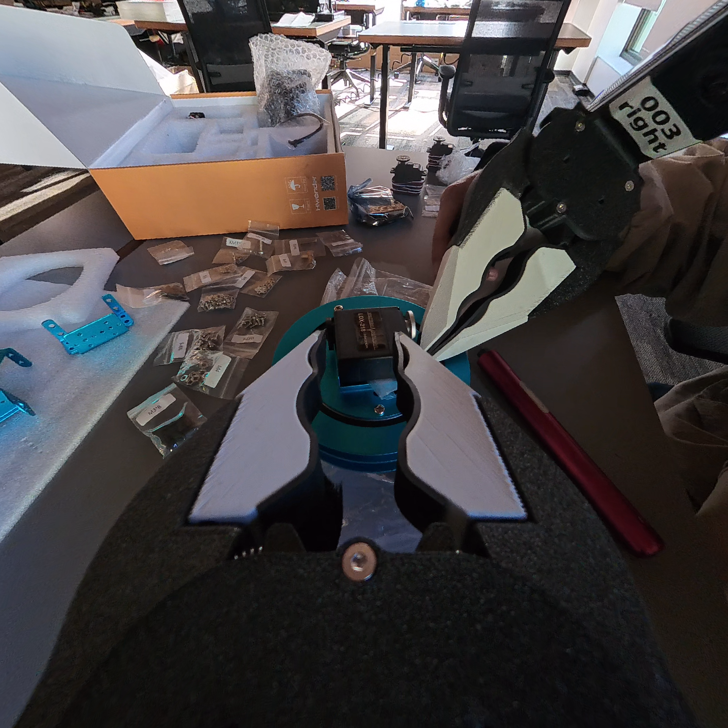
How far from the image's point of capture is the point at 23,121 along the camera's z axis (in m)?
0.303

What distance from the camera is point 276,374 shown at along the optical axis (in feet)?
0.341

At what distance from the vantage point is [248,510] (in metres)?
0.063

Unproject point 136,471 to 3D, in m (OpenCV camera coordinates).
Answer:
(-0.164, 0.078, 0.220)

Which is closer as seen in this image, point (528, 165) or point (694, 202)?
point (528, 165)

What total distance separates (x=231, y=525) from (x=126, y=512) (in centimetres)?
2.3

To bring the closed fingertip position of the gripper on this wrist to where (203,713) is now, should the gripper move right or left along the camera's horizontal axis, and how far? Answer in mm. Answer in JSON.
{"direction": "left", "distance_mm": 20}

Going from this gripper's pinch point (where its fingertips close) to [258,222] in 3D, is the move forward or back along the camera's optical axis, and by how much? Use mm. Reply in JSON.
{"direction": "forward", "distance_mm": 247}

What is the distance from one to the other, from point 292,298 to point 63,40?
59.4 centimetres

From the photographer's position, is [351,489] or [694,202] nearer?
[351,489]

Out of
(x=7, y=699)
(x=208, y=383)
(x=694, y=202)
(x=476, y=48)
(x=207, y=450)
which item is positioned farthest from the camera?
(x=476, y=48)

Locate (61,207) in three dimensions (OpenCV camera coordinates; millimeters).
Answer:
(-1975, -1022, 1995)

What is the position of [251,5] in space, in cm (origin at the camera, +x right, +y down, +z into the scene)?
(-56.1, -179.0, 152.5)

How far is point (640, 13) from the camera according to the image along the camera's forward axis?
3114 mm

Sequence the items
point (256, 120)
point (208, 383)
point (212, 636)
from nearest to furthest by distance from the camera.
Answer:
point (212, 636) < point (208, 383) < point (256, 120)

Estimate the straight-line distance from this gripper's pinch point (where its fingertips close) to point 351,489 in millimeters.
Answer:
117

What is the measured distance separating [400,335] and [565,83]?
240.88 inches

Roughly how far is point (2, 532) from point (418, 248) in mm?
442

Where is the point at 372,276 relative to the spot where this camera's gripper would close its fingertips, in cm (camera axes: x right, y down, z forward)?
(0.9, -8.1, 17.9)

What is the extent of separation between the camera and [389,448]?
154mm

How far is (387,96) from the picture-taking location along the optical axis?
2123mm

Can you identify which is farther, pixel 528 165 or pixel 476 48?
pixel 476 48

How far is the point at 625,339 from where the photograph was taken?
300mm

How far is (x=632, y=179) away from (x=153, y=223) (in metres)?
0.480

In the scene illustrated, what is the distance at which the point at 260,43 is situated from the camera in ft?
1.613

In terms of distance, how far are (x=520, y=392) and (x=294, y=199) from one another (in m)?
0.346

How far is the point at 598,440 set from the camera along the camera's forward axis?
0.774 ft
